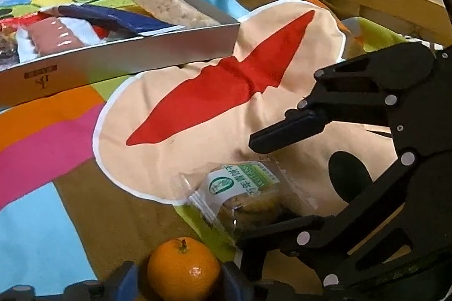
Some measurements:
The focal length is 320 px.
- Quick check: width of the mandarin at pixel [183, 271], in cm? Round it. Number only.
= 4
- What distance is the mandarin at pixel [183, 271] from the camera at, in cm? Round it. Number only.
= 15
